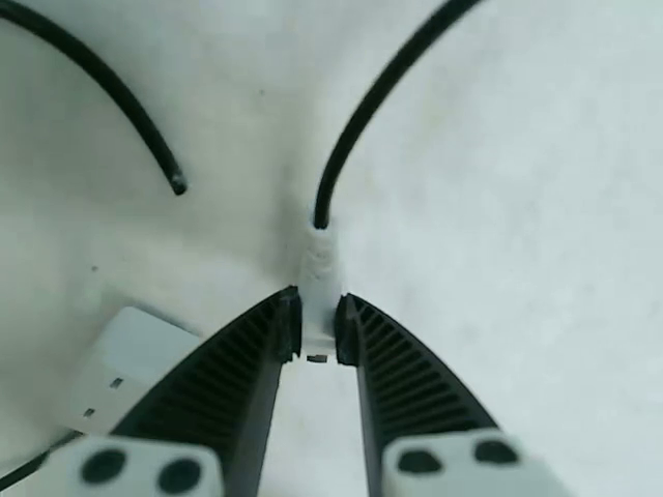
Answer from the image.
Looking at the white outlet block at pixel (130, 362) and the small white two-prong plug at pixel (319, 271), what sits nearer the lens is the small white two-prong plug.
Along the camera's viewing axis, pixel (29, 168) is 10.8 cm out.
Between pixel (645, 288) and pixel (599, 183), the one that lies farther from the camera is pixel (645, 288).
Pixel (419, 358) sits 10.4 cm from the camera.
